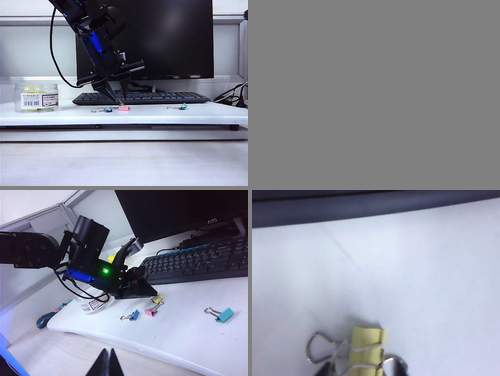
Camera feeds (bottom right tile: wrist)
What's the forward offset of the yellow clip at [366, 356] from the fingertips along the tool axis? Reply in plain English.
0.018m more.

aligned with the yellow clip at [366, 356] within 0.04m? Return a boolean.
True

